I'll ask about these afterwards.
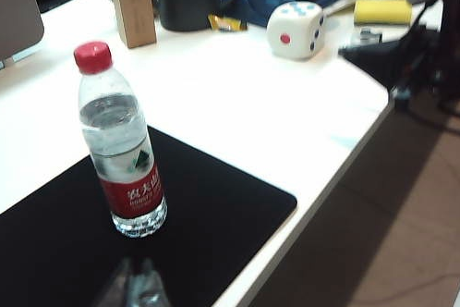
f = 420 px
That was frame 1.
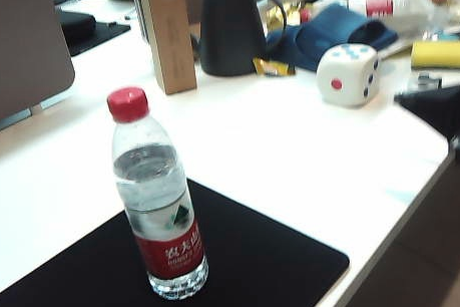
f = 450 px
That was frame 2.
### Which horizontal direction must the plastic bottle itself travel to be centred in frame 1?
right

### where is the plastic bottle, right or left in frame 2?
left

